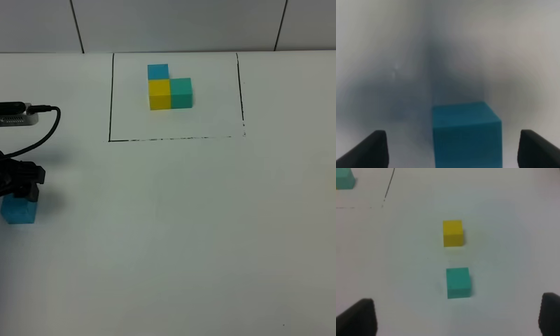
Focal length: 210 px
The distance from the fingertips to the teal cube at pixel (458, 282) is 23.2 cm.
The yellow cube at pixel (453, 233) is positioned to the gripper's right.
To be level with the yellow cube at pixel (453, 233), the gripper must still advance 29.7 cm.
